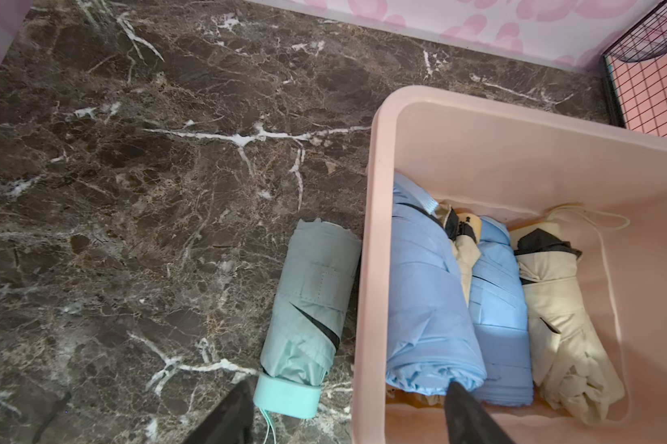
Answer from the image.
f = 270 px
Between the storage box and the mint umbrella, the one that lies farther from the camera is the mint umbrella.
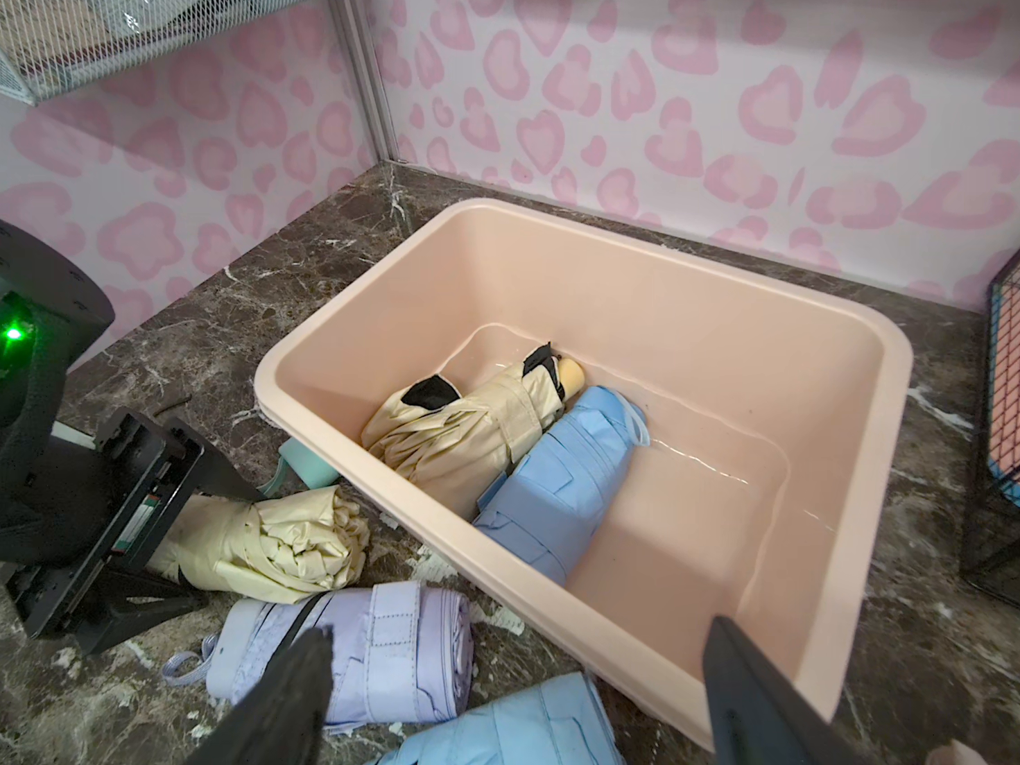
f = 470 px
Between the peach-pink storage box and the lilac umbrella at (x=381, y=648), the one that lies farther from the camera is the peach-pink storage box.
